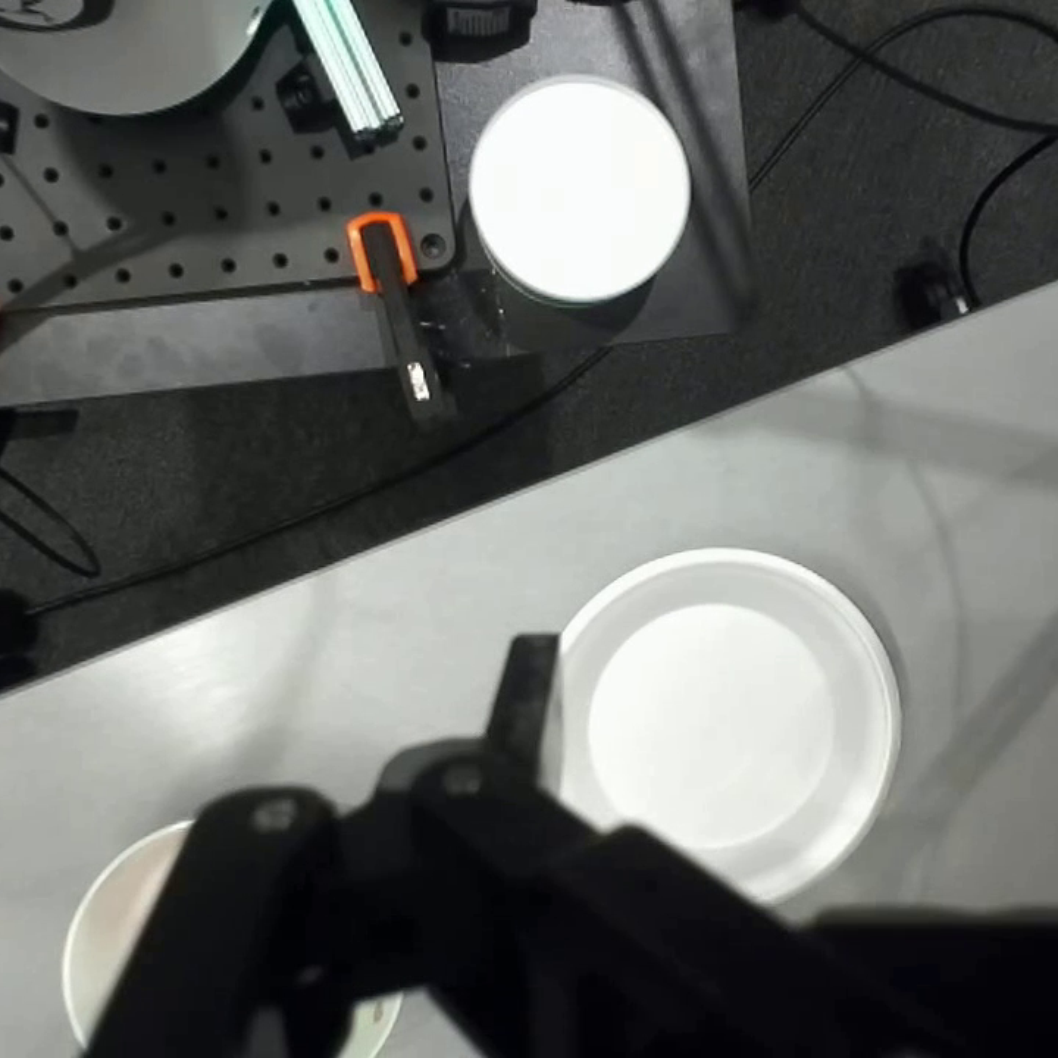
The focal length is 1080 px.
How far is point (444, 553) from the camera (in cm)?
63.5
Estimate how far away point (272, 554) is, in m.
1.37
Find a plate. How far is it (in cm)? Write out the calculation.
Location: (729, 678)
Opposite edges: (565, 633), (888, 784)
Size in pixels = √((888 - 565)² + (784 - 633)²) = 357 px
Physical size ≈ 21.7 cm
Depth = focal length × physical size / size in pixels = 1080 × 21.7 / 357 = 65.6 cm
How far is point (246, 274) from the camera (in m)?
0.55
